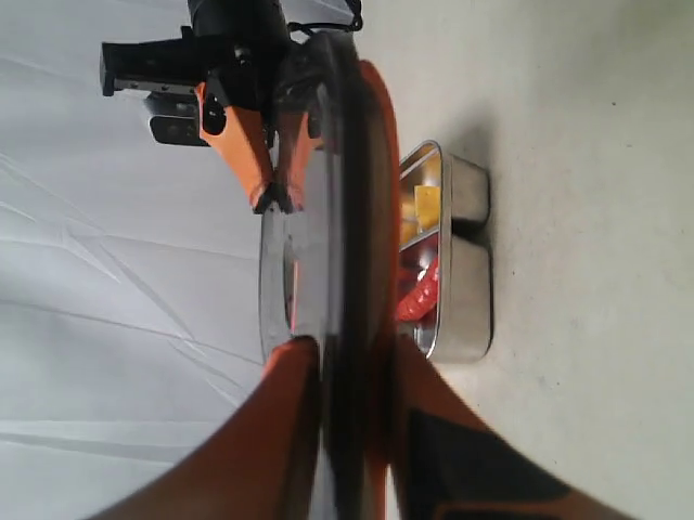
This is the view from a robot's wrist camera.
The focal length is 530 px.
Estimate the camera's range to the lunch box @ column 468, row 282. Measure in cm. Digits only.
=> 45.4
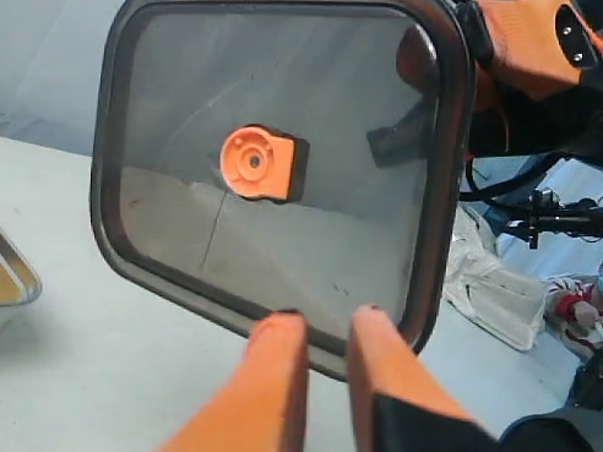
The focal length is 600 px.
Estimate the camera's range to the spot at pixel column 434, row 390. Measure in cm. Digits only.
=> 8.7
